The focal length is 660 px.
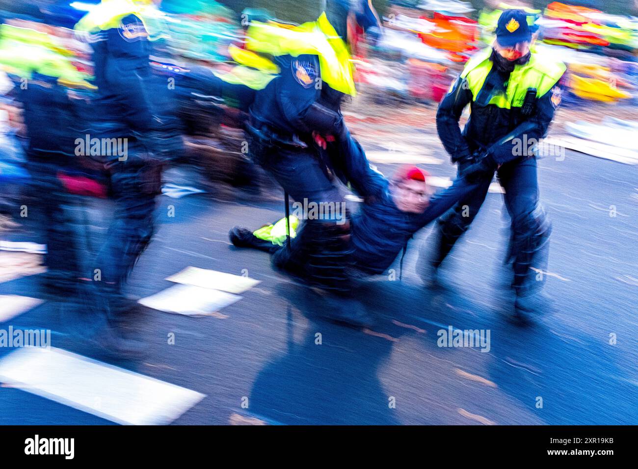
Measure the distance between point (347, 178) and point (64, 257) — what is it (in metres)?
1.79

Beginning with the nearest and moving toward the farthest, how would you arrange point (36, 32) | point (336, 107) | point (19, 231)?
point (36, 32)
point (336, 107)
point (19, 231)

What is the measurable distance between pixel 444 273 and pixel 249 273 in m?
1.39

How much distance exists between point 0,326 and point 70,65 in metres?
1.55

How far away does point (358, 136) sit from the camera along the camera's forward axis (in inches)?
346

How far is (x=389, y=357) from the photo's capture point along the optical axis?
3.64 metres

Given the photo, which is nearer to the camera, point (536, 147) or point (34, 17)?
point (34, 17)

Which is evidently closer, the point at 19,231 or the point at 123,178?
the point at 123,178

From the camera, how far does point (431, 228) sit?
5.69 m

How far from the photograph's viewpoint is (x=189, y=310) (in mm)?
4066

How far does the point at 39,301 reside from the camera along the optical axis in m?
4.07

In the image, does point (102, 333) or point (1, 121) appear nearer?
point (102, 333)

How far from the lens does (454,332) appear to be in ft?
12.9

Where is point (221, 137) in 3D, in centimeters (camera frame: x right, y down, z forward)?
(-89, -88, 597)

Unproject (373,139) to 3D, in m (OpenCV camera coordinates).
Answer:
(0.72, -1.25, 8.63)

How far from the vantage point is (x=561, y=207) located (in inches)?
250

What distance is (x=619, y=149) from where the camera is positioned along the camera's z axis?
341 inches

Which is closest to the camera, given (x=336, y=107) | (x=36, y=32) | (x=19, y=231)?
(x=36, y=32)

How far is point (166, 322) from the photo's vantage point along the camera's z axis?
12.9 feet

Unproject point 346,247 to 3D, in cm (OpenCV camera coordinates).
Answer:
(16, 7, 388)

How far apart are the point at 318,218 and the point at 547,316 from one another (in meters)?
1.61

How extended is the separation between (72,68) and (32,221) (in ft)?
6.52

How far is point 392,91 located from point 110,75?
26.2ft
